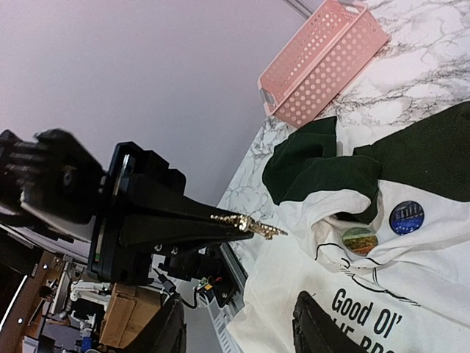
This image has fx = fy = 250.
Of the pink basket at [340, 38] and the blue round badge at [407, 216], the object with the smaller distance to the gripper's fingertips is the blue round badge.
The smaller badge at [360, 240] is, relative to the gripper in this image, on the right.
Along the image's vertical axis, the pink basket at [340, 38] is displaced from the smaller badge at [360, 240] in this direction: up.
